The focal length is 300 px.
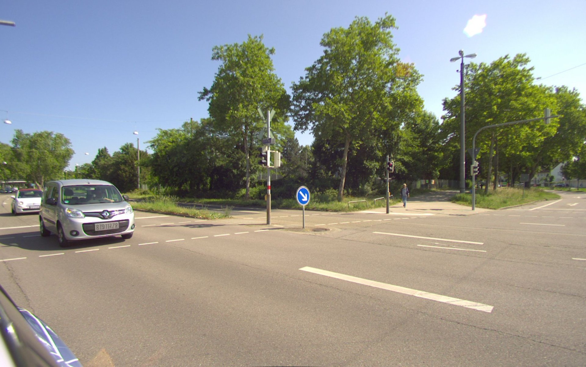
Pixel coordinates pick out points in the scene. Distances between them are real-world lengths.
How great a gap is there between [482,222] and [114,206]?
1354cm

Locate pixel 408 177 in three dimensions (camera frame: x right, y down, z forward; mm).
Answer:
(13835, -549, 35074)

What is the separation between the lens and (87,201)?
1003 cm

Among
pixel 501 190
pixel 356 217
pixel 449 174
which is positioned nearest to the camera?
pixel 356 217

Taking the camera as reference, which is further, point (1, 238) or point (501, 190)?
point (501, 190)

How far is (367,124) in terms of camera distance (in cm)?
2525

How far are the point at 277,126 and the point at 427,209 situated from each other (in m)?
16.7

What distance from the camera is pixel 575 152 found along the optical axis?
167 ft

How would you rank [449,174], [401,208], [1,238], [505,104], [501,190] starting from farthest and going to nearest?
[449,174] → [501,190] → [505,104] → [401,208] → [1,238]

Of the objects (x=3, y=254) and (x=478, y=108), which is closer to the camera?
(x=3, y=254)

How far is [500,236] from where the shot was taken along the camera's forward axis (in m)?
8.72

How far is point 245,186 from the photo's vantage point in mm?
34290

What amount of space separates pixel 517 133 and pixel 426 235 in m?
28.2

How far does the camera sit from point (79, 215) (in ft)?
27.2

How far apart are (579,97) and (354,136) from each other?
41.5 metres

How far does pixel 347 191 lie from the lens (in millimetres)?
30229

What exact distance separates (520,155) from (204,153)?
4303 centimetres

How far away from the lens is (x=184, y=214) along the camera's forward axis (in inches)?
599

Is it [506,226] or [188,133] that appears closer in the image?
[506,226]

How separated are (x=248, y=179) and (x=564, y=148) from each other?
54.0m

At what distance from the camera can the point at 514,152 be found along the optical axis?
42823 millimetres

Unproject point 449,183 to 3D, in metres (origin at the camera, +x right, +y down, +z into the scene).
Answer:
(26.44, 0.11, 49.93)

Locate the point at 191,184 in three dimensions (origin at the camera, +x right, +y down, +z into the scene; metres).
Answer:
(-13.73, 0.26, 43.19)
